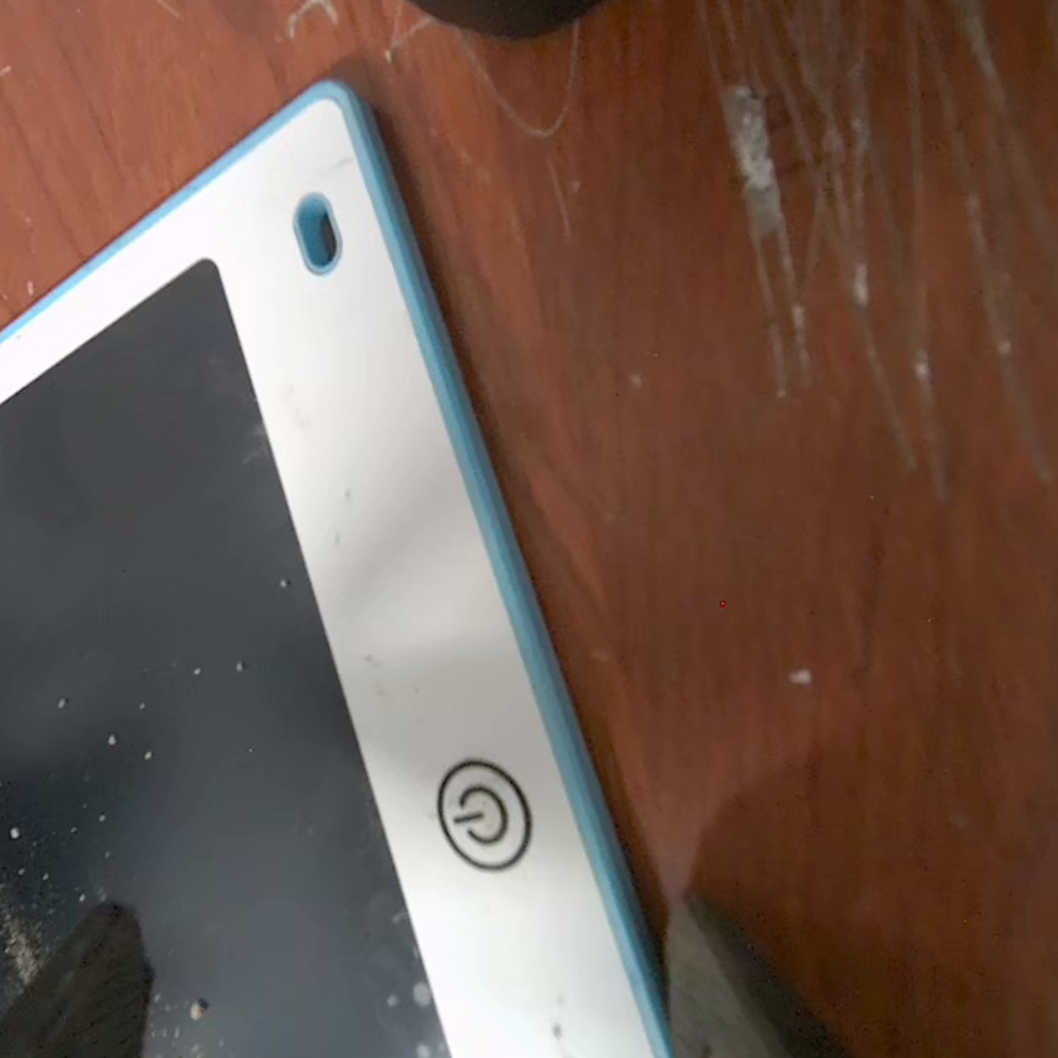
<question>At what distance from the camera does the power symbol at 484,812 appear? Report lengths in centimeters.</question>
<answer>10.5cm</answer>
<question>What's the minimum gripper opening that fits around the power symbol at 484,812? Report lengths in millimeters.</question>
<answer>12mm</answer>
